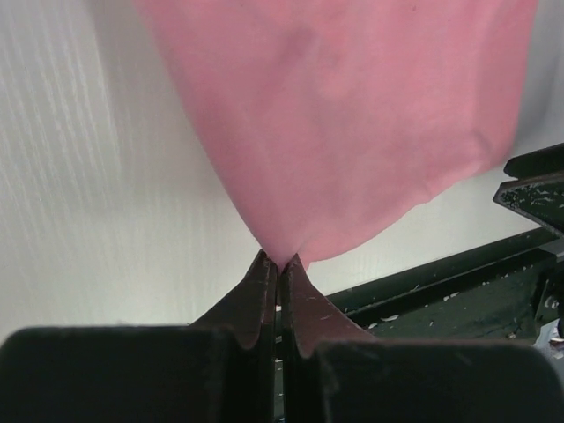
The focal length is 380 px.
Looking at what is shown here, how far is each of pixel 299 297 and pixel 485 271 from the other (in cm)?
30.5

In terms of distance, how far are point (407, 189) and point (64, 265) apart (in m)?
0.20

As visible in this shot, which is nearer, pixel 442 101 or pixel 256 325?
pixel 256 325

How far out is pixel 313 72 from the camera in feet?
0.60

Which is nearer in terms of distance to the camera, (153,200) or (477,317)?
(153,200)

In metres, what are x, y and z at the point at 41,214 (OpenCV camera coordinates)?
(-0.103, 0.001, 0.160)

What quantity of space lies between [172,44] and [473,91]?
18.3cm

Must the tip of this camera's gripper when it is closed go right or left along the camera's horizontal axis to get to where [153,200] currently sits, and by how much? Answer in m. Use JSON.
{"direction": "left", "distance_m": 0.059}

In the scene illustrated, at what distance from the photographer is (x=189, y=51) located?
0.16m

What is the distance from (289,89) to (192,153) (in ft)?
0.18

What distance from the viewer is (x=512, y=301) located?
0.37 metres

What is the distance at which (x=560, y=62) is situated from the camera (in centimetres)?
27.0

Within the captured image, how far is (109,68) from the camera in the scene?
0.495 feet

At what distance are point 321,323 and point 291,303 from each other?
1.4 centimetres

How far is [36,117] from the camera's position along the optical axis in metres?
0.15

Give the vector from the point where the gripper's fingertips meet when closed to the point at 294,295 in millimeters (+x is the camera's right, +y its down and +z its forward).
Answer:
(5, 2, -52)

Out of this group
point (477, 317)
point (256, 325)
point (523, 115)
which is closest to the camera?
point (256, 325)

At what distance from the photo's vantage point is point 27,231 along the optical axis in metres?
0.16

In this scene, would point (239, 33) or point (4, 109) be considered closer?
point (4, 109)

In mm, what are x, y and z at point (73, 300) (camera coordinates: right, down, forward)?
(-100, 43, 181)

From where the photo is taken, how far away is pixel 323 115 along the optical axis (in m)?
0.20

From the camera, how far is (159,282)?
0.648 ft

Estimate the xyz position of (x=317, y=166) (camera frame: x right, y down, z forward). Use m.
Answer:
(0.019, -0.024, 0.207)

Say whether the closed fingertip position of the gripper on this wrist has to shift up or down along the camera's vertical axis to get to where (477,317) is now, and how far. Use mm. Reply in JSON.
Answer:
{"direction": "down", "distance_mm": 79}

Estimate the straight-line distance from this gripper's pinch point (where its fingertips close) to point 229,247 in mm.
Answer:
65

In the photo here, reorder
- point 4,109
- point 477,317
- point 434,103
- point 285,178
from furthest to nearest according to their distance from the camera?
point 477,317, point 434,103, point 285,178, point 4,109

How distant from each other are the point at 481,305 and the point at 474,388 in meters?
0.37
